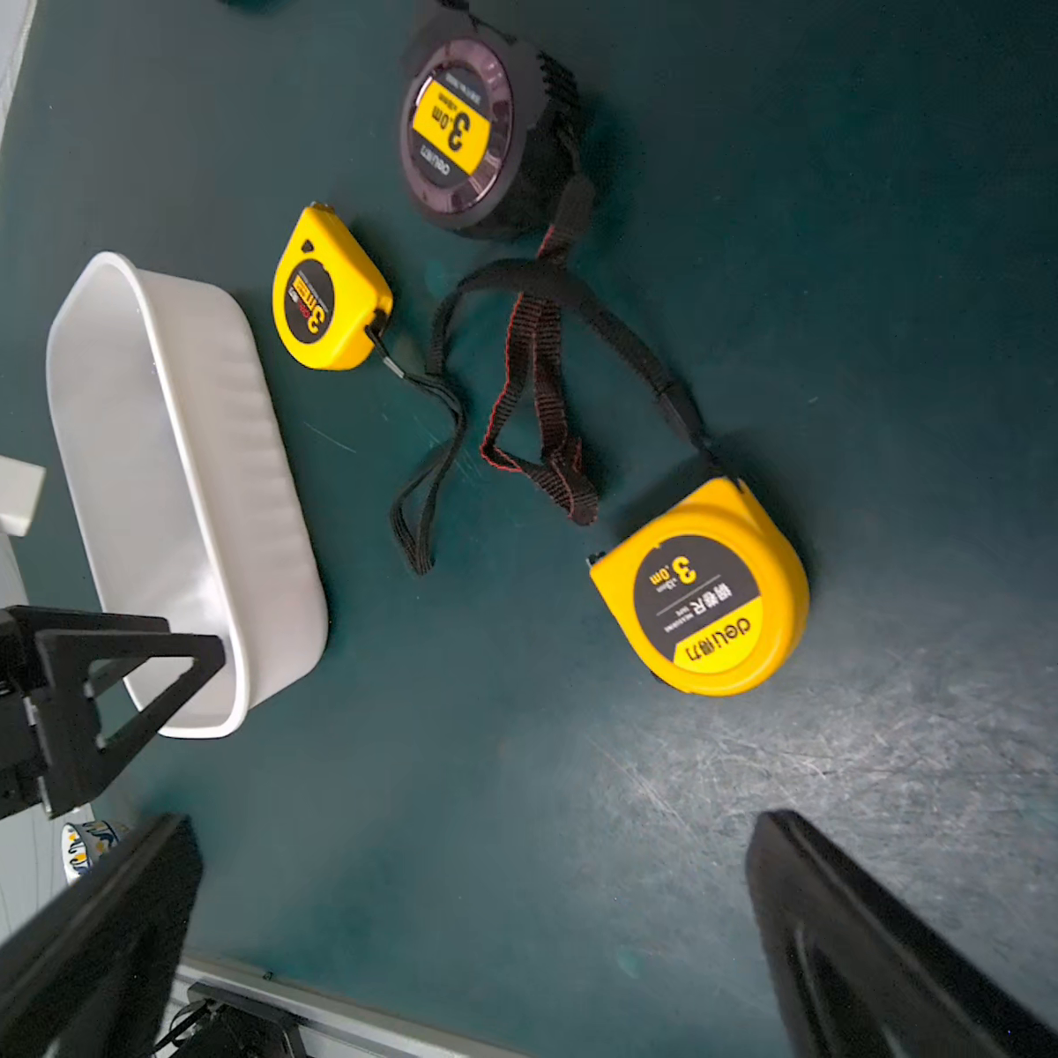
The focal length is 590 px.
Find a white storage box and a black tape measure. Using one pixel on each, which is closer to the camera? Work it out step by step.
White storage box: at (214, 516), depth ≈ 29.1 cm
Black tape measure: at (490, 115), depth ≈ 18.7 cm
Compare the depths: 18.7 < 29.1
Closer: black tape measure
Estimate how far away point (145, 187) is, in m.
0.405
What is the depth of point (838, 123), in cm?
16.4
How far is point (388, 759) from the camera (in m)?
0.329
